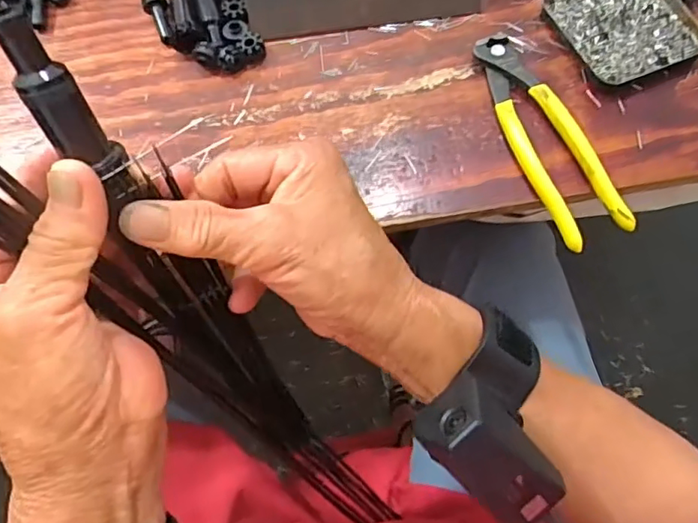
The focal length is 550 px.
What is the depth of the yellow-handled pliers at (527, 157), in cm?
37.2
